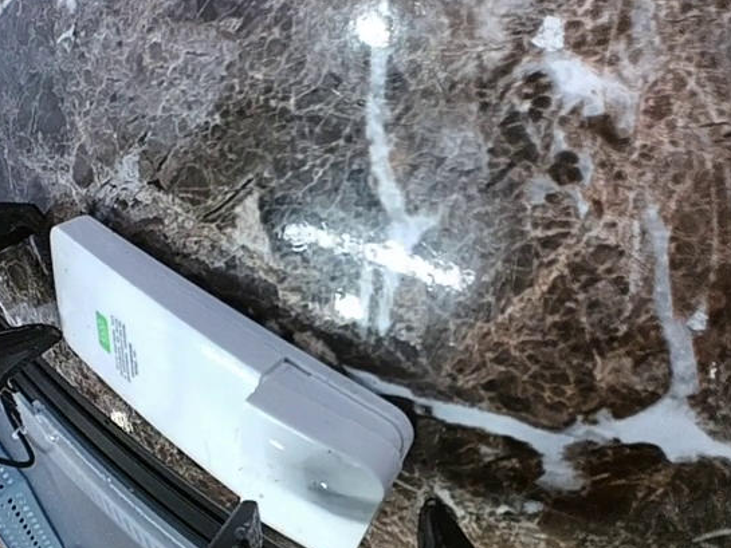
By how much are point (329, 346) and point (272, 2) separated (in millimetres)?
81

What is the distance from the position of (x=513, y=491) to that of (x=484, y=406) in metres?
0.025

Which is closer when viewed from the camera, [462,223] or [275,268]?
[462,223]

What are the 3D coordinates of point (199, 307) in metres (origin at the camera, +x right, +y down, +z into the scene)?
(-0.043, 0.009, 0.113)

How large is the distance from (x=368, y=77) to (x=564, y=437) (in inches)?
3.25

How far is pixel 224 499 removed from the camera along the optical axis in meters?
0.164

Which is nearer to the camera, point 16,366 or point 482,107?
point 482,107

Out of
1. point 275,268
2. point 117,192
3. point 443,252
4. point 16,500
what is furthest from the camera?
point 16,500

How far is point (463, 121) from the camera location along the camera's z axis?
0.077 meters

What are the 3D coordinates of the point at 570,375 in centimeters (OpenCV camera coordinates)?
(4.0, 1.9, 8.2)

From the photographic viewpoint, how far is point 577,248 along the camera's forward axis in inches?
2.93

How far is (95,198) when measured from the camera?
0.142 metres

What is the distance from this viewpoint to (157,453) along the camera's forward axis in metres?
0.181

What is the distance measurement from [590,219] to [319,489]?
8.0 centimetres

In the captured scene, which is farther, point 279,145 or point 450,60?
point 279,145

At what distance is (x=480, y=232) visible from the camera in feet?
0.270

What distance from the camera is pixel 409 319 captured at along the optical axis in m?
0.096

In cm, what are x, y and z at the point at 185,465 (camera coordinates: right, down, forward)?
(-7.5, 8.1, 17.1)

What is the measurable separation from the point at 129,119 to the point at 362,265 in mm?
86

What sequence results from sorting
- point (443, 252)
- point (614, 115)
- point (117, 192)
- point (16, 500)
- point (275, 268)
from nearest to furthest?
point (614, 115) → point (443, 252) → point (275, 268) → point (117, 192) → point (16, 500)

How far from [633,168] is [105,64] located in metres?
0.144

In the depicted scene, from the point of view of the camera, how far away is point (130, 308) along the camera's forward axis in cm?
11.8

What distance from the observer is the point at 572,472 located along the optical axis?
8.7cm
